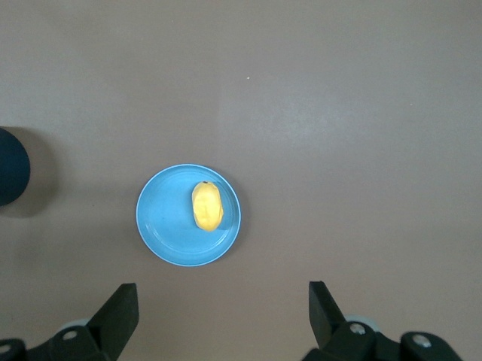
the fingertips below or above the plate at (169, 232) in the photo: below
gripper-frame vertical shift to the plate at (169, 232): down by 8.8 cm
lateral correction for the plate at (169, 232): left
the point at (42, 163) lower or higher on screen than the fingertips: higher
